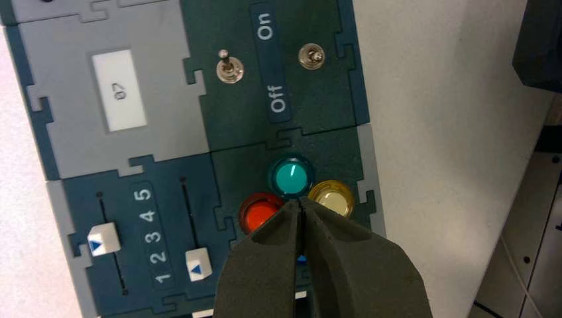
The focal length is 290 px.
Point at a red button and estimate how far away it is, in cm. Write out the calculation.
Pixel: (262, 205)
Edges: (241, 225), (272, 195)
Span in the image = √((272 - 241)² + (225 - 195)²) = 43 px
Real span ≈ 2.9 cm
Depth = focal length · real span / span in the image = 290 · 2.9 / 43 = 19.6 cm
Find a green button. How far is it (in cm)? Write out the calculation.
Pixel: (291, 177)
Edges: (275, 178), (307, 178)
Span in the image = 307 - 275 = 32 px
Real span ≈ 2.1 cm
Depth = focal length · real span / span in the image = 290 · 2.1 / 32 = 19.0 cm
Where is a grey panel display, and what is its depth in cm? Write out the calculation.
Pixel: (141, 29)
Edges: (37, 111), (183, 68)
Span in the image = √((183 - 37)² + (111 - 68)²) = 152 px
Real span ≈ 9.5 cm
Depth = focal length · real span / span in the image = 290 · 9.5 / 152 = 18.1 cm
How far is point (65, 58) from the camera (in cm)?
17.6
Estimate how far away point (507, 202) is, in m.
0.29
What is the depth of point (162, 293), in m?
0.20
